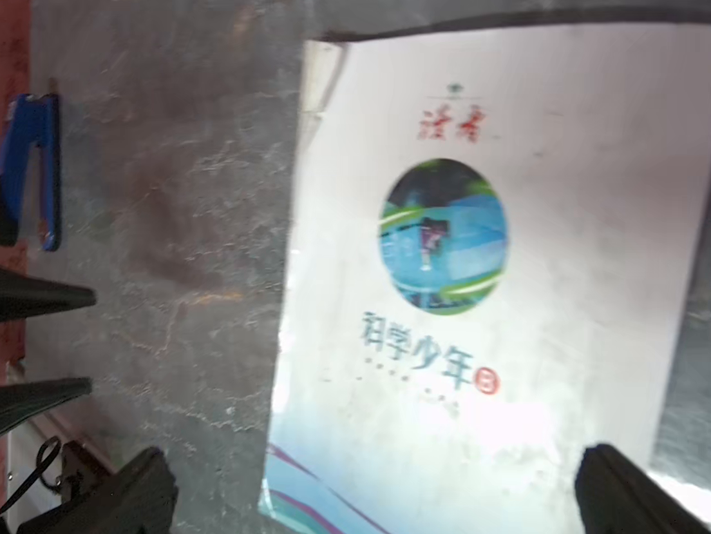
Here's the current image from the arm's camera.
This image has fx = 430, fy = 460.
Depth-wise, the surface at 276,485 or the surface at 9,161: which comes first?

the surface at 276,485

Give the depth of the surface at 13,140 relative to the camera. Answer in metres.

about 0.442 m

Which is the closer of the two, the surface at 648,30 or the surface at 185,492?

the surface at 648,30

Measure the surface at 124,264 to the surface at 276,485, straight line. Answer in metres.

about 0.235 m

